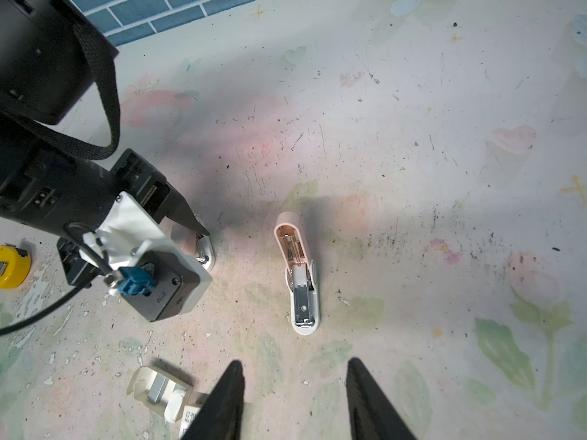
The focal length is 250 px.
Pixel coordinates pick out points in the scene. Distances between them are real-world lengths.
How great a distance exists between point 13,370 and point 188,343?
26.8 cm

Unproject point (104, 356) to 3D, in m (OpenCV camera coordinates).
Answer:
(-0.229, 0.154, 0.290)

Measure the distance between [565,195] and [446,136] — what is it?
0.11 metres

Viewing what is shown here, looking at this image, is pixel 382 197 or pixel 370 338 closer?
pixel 370 338

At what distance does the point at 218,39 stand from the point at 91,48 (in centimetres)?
39.1

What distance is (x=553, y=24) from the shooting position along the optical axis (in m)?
0.29

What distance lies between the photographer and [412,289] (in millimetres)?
229

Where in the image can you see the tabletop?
(428, 191)

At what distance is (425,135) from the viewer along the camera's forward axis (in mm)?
280

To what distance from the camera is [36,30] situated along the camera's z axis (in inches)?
4.47

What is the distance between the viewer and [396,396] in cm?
20.4

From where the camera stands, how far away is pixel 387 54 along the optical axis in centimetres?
33.4

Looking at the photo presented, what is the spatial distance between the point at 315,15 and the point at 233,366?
0.47 meters

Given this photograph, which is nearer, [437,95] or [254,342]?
[254,342]

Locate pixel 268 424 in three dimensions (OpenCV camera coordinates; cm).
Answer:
(-2.4, 17.6, 22.0)

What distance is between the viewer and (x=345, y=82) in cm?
33.6

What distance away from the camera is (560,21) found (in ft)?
0.94

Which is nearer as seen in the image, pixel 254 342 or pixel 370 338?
pixel 370 338
